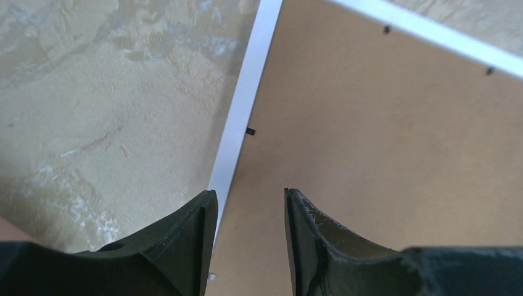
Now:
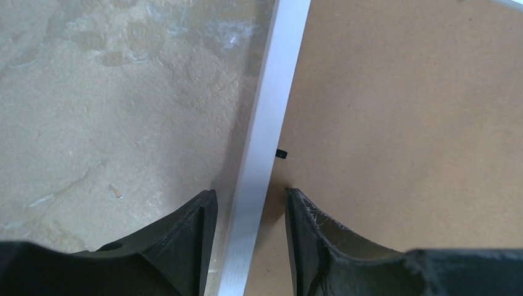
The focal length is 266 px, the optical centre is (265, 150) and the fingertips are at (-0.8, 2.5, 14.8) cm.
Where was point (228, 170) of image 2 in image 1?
[211, 144]
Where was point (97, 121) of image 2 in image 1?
[119, 97]
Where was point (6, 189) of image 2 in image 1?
[47, 141]
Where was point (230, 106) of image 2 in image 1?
[216, 96]
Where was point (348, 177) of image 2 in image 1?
[303, 156]
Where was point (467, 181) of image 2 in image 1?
[403, 171]
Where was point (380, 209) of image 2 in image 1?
[330, 186]
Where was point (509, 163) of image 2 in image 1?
[436, 159]
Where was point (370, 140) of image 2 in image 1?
[321, 129]
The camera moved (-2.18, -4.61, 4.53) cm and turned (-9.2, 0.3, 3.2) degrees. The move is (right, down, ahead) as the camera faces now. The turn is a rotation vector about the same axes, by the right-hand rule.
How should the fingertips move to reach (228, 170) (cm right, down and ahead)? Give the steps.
Same point in image 1: (211, 144)
Lens distortion: small
Without the rotation = (211, 144) rotated by (9.2, -0.3, -3.2) degrees = (207, 104)
Parallax in y = 104 - 170 = -66 px
Pixels from centre = 104 - 150 = -46 px
Depth = (focal length * move down - pixels from centre * move ahead) / parallax = (266 * (-4.61) - (-46) * 4.53) / (-66) = (-1226.26 - (-208.38)) / (-66) = -1017.88 / (-66) = 15.4 cm
Right of the camera = (x - centre x) * depth / focal length = (228 - 265) * 15.4 / 266 = -2.1 cm
Down from the camera = (y - centre y) * depth / focal length = (170 - 150) * 15.4 / 266 = 1.2 cm
Offset = (right, down, depth) - fingertips = (-2.1, 1.2, 15.4) - (-0.8, 2.5, 14.8) = (-1.3, -1.3, 0.6) cm
Between the fingers? maybe
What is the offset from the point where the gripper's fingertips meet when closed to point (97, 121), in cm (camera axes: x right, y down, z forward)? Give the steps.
Same point in image 1: (119, 97)
Lens distortion: small
Without the rotation = (119, 97) rotated by (9.2, -0.3, -3.2) degrees = (107, 59)
Parallax in y = 59 - 121 = -62 px
Pixels from centre = 59 - 150 = -91 px
Depth = (focal length * move down - pixels from centre * move ahead) / parallax = (266 * (-4.61) - (-91) * 4.53) / (-62) = (-1226.26 - (-412.23)) / (-62) = -814.03 / (-62) = 13.1 cm
Right of the camera ≈ -8.4 cm
Down from the camera ≈ -1.5 cm
Offset = (right, down, depth) - fingertips = (-8.4, -1.5, 13.1) - (-0.8, 2.5, 14.8) = (-7.6, -4.0, -1.7) cm
Between the fingers? no
